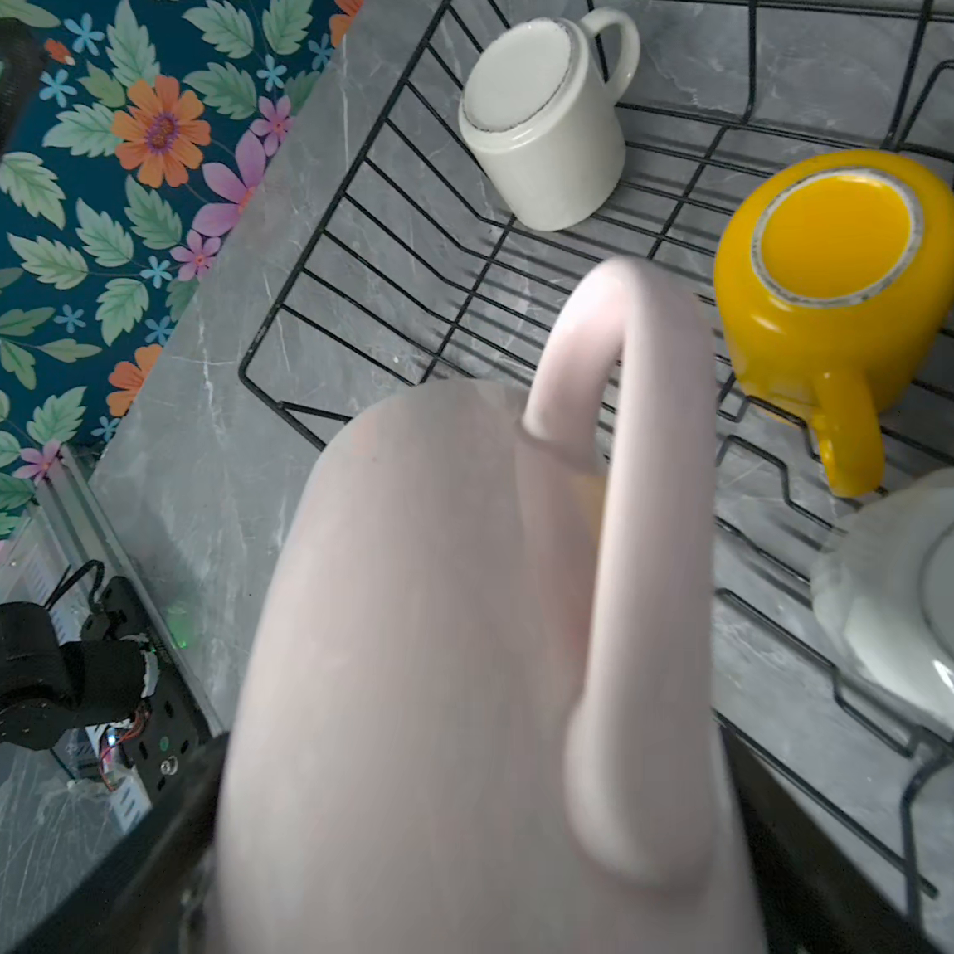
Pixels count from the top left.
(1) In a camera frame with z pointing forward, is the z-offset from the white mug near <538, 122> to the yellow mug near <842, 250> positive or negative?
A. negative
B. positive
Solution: A. negative
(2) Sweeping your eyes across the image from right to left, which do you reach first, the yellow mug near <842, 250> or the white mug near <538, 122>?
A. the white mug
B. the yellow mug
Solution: B. the yellow mug
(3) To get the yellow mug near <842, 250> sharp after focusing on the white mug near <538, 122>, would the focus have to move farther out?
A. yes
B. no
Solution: B. no
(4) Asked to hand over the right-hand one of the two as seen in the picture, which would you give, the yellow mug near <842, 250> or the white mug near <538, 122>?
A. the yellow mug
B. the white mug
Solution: A. the yellow mug
